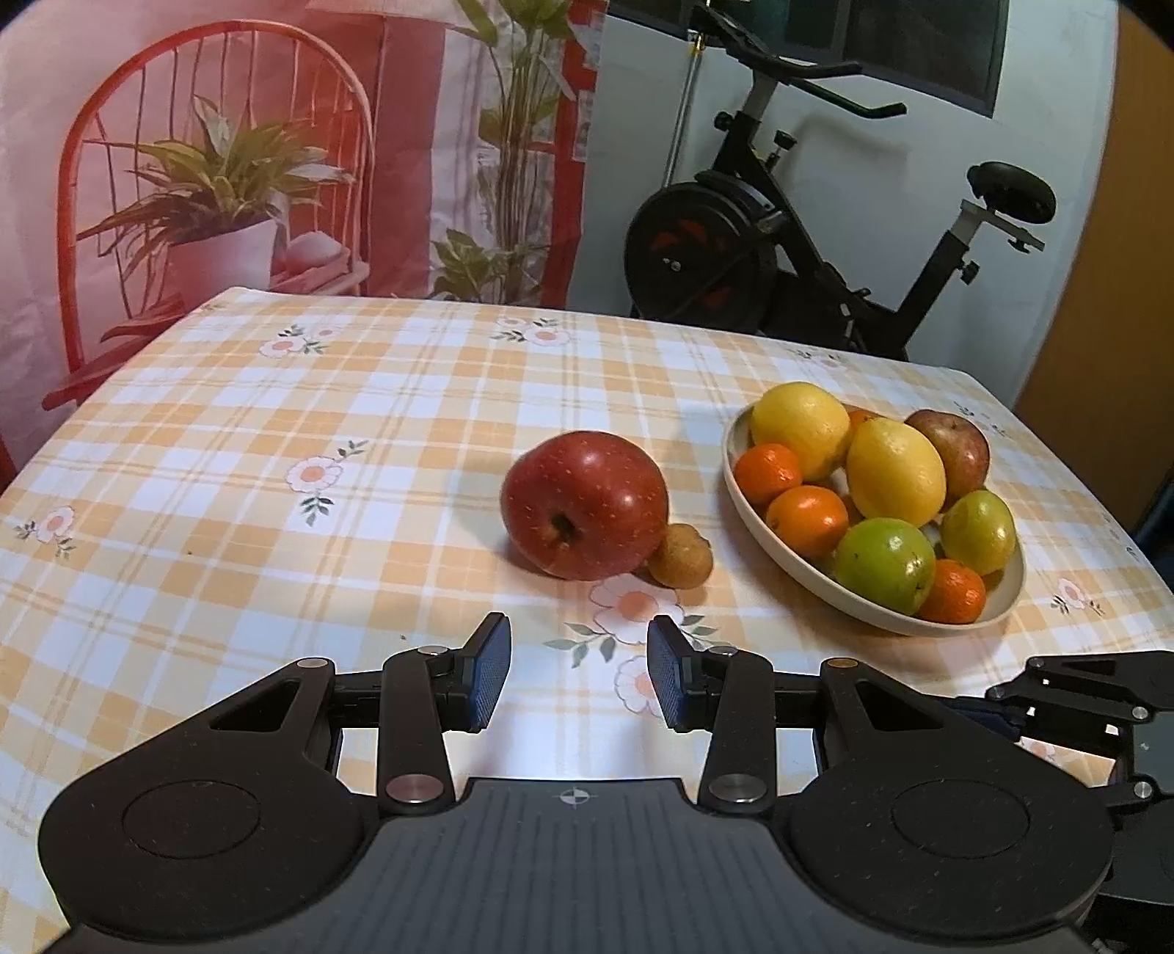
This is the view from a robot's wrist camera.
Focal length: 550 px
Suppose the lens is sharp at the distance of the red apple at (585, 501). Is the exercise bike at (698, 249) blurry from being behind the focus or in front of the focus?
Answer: behind the focus
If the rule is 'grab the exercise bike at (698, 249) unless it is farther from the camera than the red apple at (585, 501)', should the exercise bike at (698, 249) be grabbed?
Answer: no
